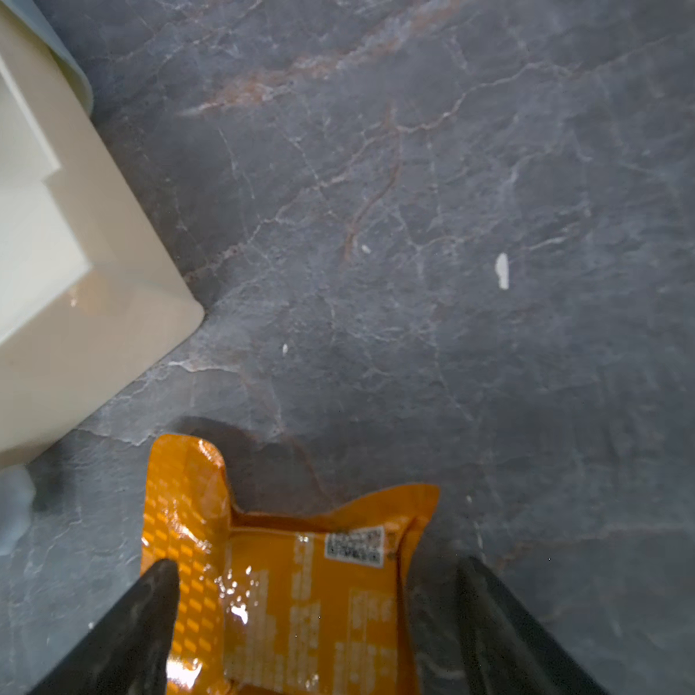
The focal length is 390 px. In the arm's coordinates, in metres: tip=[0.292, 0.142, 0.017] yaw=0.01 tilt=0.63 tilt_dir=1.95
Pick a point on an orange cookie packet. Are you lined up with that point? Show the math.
Orange cookie packet: at (292, 619)
Going straight down, the gripper lands at: (320, 570)
Offset right in the picture ≈ -0.004 m
Offset up in the picture ≈ -0.007 m
Picture right, in the arm's axes = (cos(yaw), sin(yaw)) = (cos(0.01), sin(0.01)) = (1.000, 0.010)
Picture up, in the arm's axes = (-sin(yaw), cos(yaw)) = (-0.010, 1.000)
Move = offset right × picture right + offset up × picture up = -0.004 × (1.000, 0.010) + (-0.007) × (-0.010, 1.000) = (-0.004, -0.007) m
Target = tip + move = (0.292, 0.142) + (-0.004, -0.007) = (0.288, 0.135) m
Distance to move = √((-0.004)² + (-0.007)²) = 0.008 m
Lined up (within 0.02 m)? 0.008 < 0.02, so yes
